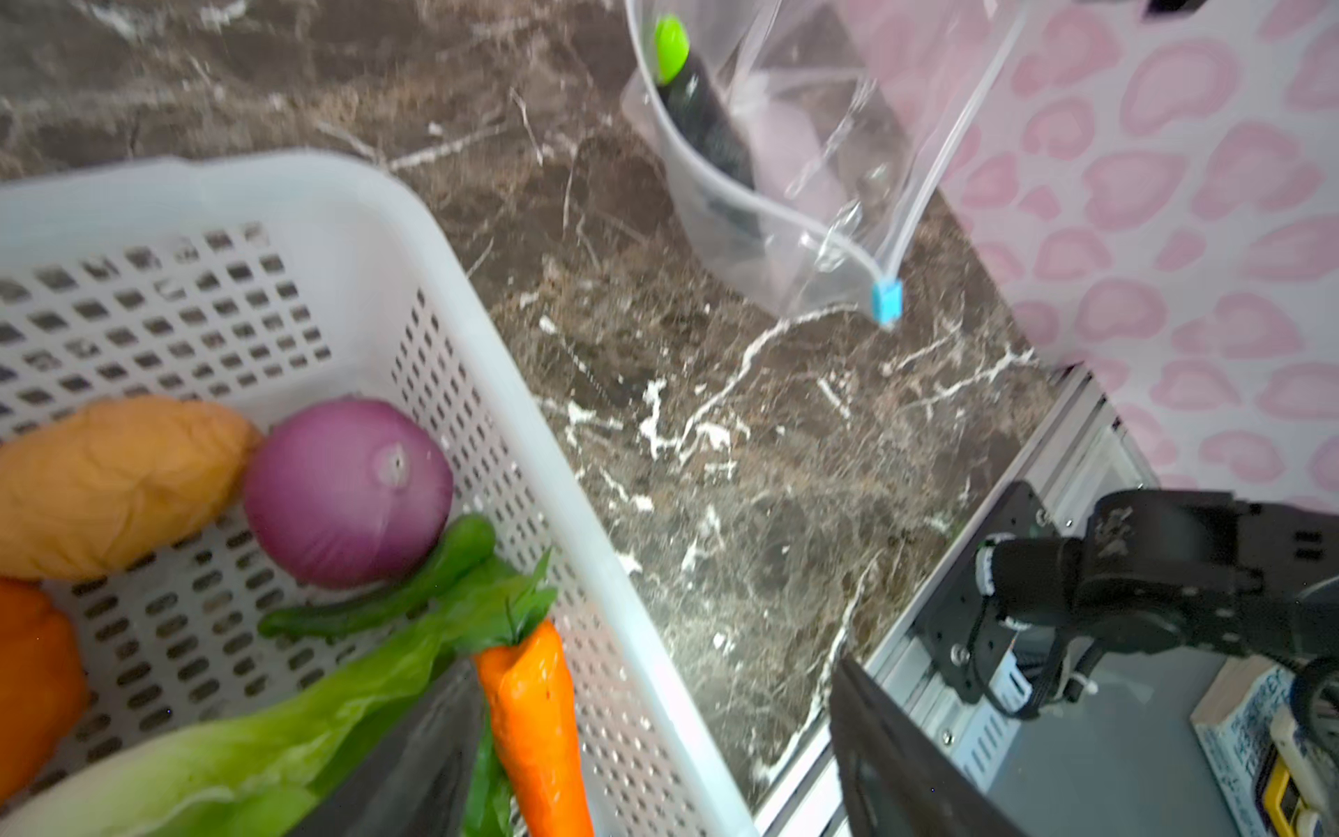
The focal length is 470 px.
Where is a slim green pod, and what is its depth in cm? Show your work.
Position in the image: (405, 593)
Edges: (291, 640), (495, 535)
Apparent size = √((495 − 291)² + (640 − 535)²) = 229 px
Real size ≈ 10.0 cm
Distance = focal length × real size ÷ apparent size = 470 × 10.0 ÷ 229 = 20.5 cm
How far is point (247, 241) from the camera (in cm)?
16.8
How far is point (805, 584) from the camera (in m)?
0.327
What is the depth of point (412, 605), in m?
0.204
